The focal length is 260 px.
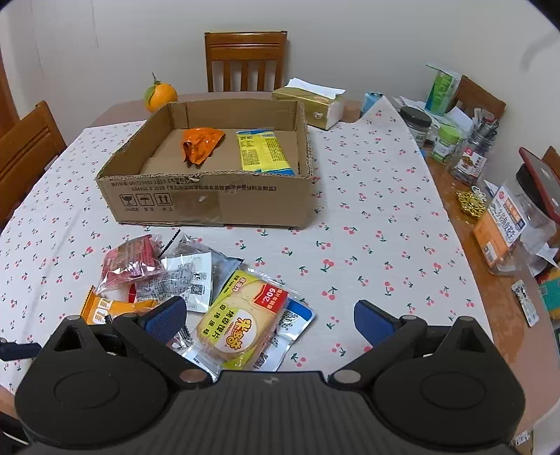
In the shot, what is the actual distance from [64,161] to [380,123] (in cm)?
68.9

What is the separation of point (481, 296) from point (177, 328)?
354mm

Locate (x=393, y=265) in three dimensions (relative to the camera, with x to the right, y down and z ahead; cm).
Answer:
(14.6, 3.0, 28.6)

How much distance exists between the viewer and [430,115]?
93.0 cm

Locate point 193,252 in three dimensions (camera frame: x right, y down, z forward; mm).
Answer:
(-82, 13, 266)

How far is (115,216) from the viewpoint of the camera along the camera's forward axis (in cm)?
30.0

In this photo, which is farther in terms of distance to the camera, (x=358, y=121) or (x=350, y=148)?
(x=358, y=121)

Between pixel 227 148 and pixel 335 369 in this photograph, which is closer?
pixel 335 369

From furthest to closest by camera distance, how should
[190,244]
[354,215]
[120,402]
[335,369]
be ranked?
[354,215]
[190,244]
[335,369]
[120,402]

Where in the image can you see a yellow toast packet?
(242, 324)

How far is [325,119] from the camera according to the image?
0.47 metres

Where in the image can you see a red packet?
(131, 261)

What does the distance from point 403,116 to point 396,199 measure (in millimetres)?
212

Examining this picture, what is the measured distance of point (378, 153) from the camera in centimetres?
44.6

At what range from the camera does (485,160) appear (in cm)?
35.8

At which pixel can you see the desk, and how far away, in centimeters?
(368, 210), 34.2 centimeters

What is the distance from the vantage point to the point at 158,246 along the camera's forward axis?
0.29 metres

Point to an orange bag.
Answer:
(112, 310)

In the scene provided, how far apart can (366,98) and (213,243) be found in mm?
459

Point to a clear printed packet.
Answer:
(186, 280)

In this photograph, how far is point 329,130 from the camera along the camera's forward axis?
494mm

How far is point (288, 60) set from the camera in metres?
1.07

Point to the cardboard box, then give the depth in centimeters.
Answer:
(214, 200), 27.9 centimeters
